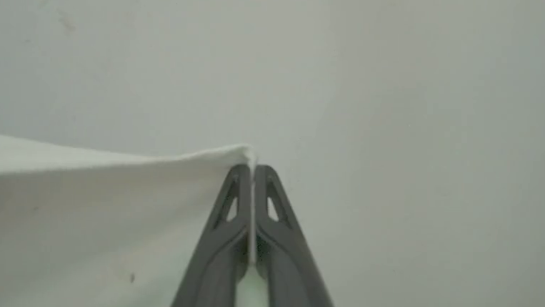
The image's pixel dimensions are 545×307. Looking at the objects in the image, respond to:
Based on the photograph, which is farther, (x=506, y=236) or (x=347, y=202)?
(x=506, y=236)

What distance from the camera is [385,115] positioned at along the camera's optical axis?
37.6cm

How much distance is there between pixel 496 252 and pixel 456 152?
140mm

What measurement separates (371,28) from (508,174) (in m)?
0.238

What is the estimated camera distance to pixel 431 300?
429 mm

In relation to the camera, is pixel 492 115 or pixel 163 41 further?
pixel 492 115

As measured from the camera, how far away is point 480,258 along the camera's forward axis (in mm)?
436

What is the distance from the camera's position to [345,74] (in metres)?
0.361

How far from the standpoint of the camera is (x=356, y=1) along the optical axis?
0.357 m

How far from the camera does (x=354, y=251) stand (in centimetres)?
39.4

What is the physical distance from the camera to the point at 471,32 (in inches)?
15.48

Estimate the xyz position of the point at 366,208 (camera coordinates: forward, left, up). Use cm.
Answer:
(38.8, -9.9, -5.9)

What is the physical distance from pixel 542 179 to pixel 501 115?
0.321ft

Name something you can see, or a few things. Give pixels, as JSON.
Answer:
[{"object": "garment", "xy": [48, 247]}]

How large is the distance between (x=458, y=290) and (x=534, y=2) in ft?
1.157

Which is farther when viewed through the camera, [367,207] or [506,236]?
[506,236]

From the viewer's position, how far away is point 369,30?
0.364m

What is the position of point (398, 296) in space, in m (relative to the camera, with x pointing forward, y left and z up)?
(0.417, -0.142, -0.162)
